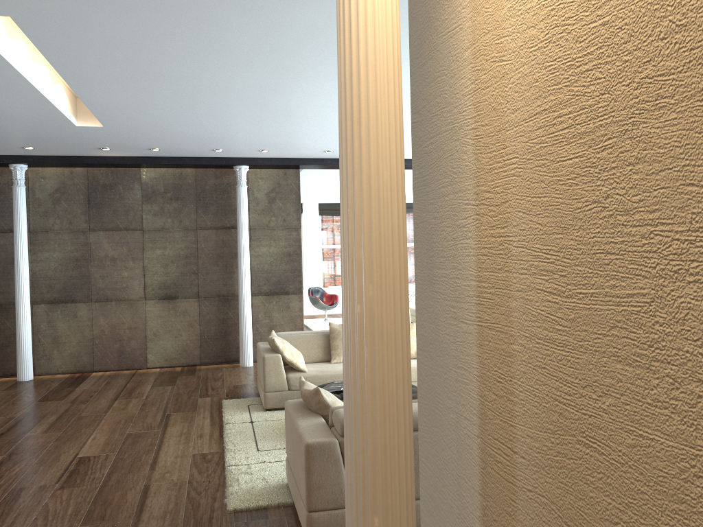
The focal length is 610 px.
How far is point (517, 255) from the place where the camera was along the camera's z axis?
1.36 m

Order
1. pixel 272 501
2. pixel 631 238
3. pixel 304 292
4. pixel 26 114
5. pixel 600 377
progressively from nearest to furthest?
pixel 631 238
pixel 600 377
pixel 272 501
pixel 26 114
pixel 304 292

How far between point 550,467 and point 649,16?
2.81ft

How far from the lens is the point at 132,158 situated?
8.31m

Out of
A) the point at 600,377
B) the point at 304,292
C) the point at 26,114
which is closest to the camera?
the point at 600,377

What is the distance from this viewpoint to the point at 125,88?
505 cm

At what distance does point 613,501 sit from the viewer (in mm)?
1048

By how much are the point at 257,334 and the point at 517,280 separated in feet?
26.3

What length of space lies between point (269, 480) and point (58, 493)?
1429 mm

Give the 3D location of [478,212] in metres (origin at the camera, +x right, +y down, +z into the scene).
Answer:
(0.32, -0.13, 1.55)

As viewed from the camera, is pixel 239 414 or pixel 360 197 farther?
pixel 239 414

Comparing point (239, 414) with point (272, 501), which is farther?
point (239, 414)

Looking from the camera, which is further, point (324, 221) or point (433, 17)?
point (324, 221)

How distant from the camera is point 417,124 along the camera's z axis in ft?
6.56

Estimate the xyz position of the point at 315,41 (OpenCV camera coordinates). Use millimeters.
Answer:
(-239, -1475, 4045)

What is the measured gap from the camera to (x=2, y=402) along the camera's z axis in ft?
22.7

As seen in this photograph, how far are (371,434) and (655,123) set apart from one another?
92 centimetres

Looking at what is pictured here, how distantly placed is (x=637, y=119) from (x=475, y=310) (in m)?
0.73

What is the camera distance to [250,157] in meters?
8.65

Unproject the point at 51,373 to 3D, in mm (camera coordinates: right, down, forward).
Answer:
(-4186, 1539, 8504)

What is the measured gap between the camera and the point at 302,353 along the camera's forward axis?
6.72 m

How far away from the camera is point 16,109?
563cm

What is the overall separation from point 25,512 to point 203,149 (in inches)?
201
